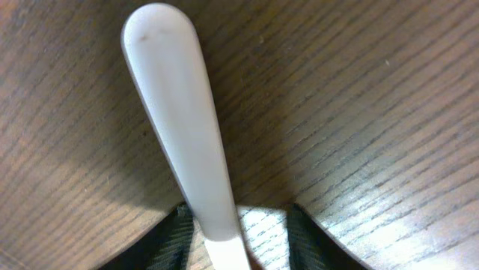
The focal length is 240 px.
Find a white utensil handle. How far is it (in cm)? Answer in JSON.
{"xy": [162, 52], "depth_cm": 7.5}
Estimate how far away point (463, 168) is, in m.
0.084
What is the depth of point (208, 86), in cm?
8.2
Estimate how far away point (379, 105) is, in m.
0.080
